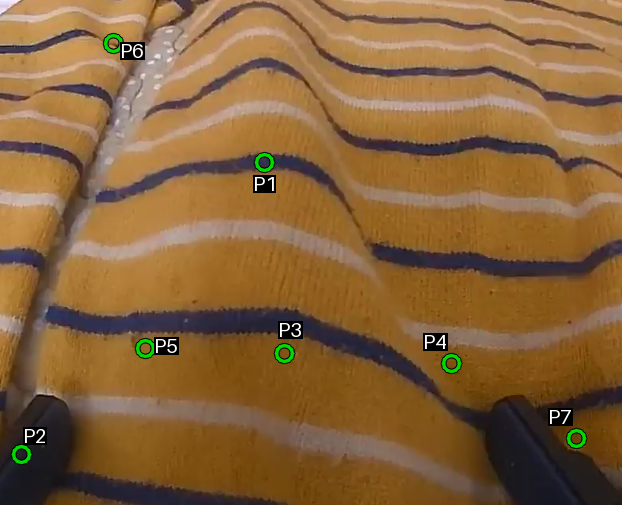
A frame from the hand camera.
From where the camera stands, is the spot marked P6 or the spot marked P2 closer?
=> the spot marked P2
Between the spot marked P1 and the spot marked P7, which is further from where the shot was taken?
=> the spot marked P1
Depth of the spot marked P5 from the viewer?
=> approximately 0.101 m
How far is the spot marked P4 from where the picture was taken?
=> approximately 0.104 m
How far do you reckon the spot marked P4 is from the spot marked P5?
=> approximately 0.068 m
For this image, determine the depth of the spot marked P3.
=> approximately 0.087 m
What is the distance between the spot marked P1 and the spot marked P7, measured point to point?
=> approximately 0.093 m
